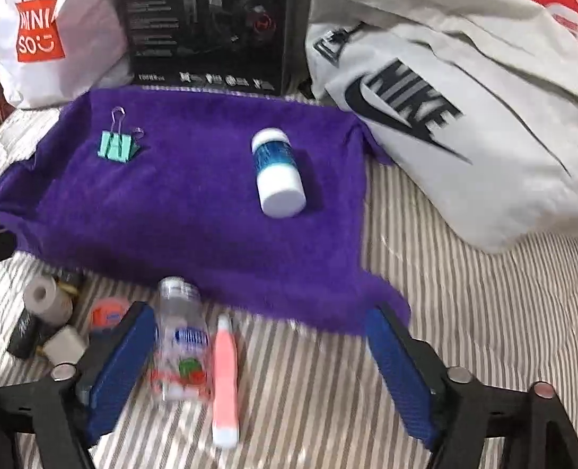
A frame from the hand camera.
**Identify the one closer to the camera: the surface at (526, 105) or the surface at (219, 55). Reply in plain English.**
It's the surface at (526, 105).

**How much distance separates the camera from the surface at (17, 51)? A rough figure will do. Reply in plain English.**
Roughly 264 millimeters from the viewpoint.

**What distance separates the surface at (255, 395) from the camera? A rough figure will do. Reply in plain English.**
It's 192 millimeters away.

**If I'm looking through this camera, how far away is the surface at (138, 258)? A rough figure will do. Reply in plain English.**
The depth is 204 millimeters.

